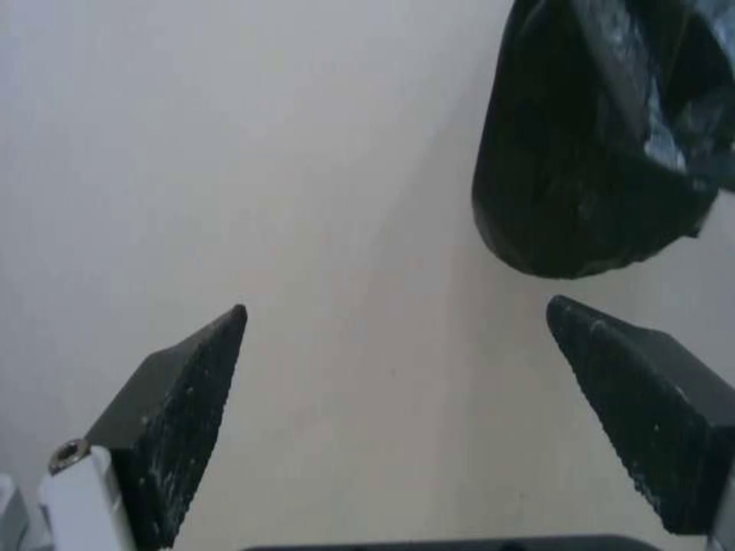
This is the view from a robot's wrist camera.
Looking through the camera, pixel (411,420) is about 59 centimeters away.
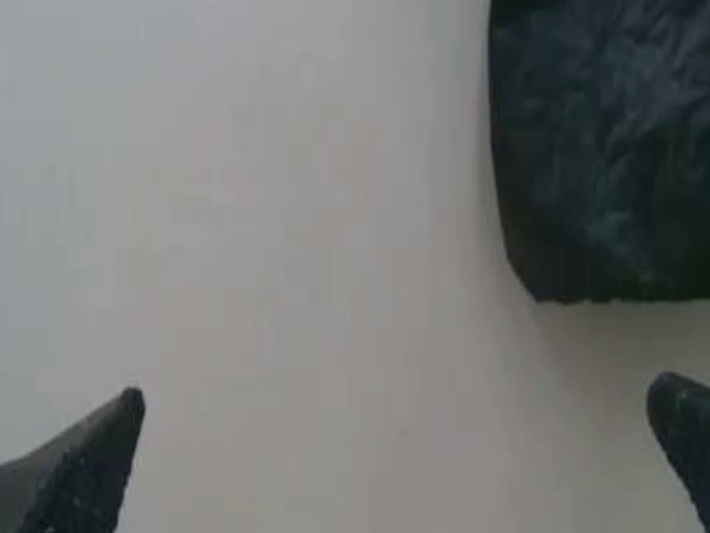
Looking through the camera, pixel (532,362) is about 56 centimeters away.
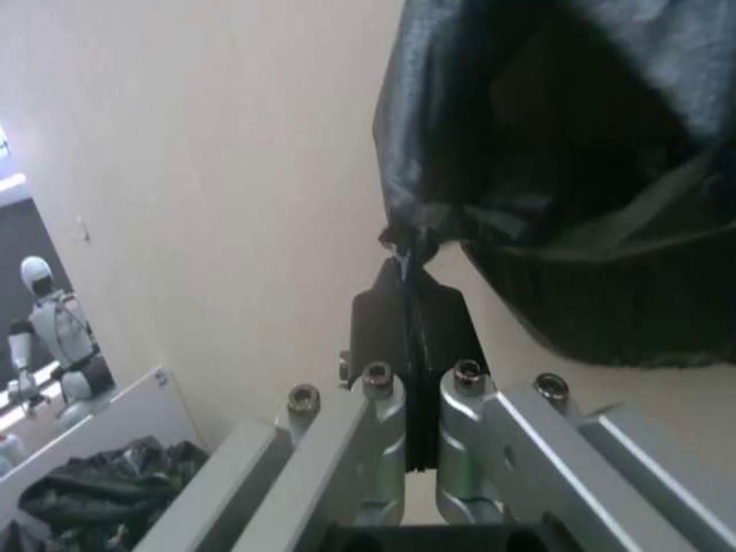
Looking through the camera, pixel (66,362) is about 246 centimeters away.
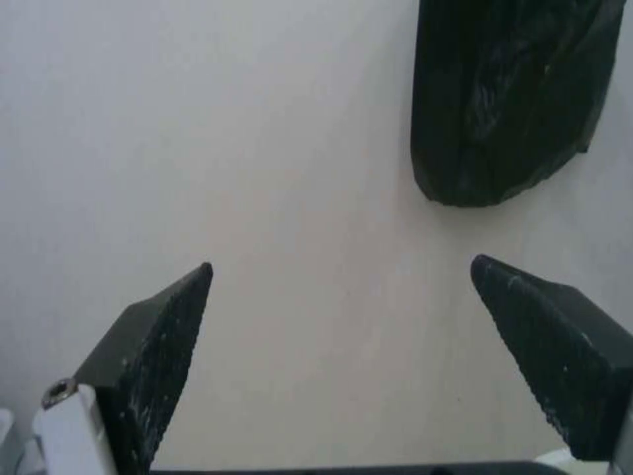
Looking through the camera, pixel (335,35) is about 49 centimeters away.
